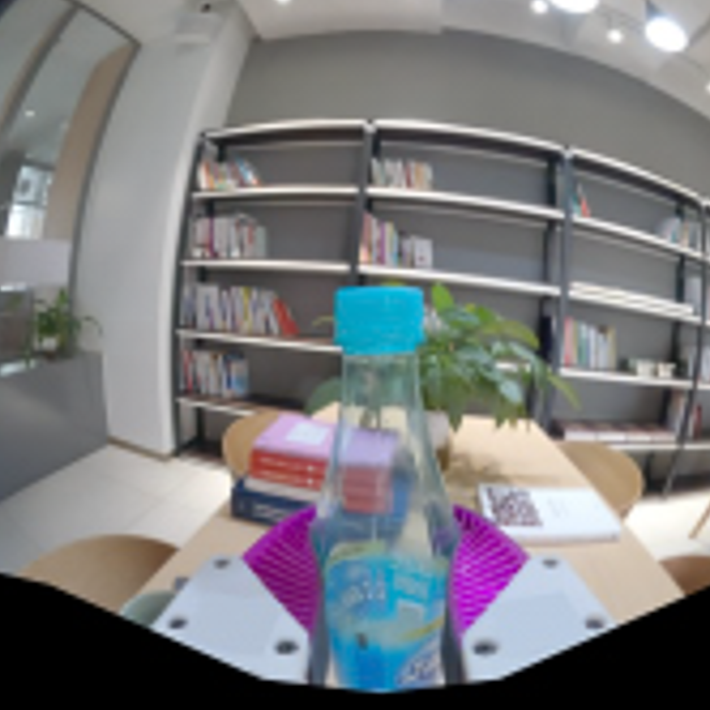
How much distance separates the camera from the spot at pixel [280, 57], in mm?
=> roughly 2034mm
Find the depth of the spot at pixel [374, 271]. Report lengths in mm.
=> roughly 1864mm
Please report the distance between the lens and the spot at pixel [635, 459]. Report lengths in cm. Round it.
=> roughly 200cm
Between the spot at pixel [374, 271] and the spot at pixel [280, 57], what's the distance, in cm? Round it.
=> roughly 188cm
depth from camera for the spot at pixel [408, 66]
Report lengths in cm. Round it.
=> roughly 192cm
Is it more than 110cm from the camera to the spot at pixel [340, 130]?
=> yes
